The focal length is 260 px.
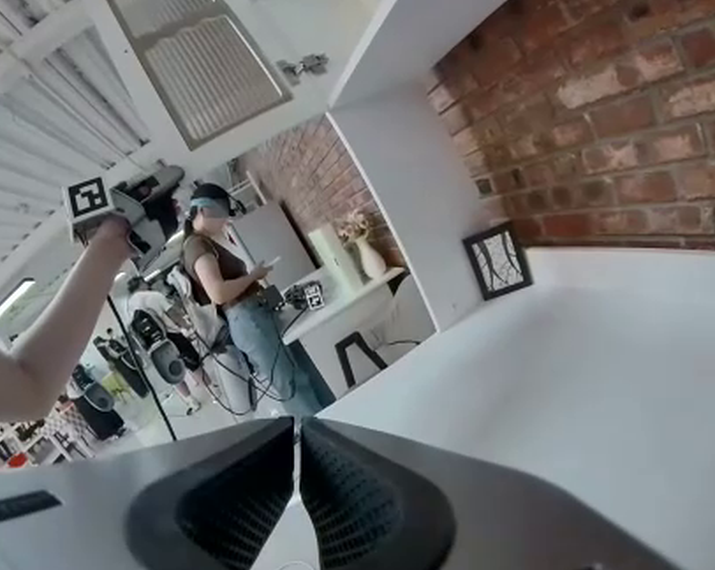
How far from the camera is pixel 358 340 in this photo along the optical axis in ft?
3.612

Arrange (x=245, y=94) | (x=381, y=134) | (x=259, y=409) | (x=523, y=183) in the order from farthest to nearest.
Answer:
(x=259, y=409) > (x=523, y=183) > (x=381, y=134) > (x=245, y=94)

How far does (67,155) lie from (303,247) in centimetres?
251.3

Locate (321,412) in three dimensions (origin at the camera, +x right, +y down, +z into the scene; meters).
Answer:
(-0.068, 0.266, 0.519)

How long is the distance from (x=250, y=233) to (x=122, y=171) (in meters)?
1.835

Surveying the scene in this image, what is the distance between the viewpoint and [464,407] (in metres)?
0.390

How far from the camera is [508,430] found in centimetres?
32.0

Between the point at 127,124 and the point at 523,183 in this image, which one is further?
the point at 127,124

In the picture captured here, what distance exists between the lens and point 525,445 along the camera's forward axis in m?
0.287

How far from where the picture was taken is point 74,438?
212.8cm

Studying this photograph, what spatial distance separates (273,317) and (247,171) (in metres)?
2.548

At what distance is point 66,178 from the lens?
162.2cm

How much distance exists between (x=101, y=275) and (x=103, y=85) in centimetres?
231.6

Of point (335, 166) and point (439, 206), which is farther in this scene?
point (335, 166)

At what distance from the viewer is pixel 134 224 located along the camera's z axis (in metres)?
0.285

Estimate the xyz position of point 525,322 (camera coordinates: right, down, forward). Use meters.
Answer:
(0.322, 0.069, 0.483)

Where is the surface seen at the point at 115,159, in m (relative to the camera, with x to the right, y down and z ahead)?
(-2.576, -1.441, 2.020)

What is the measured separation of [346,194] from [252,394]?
109.8 centimetres

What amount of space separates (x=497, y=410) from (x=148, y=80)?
794 millimetres

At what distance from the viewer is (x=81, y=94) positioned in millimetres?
1040

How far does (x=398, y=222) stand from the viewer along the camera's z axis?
1.694ft

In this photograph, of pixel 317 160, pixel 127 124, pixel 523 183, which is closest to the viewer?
pixel 523 183

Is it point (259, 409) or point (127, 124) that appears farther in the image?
point (127, 124)
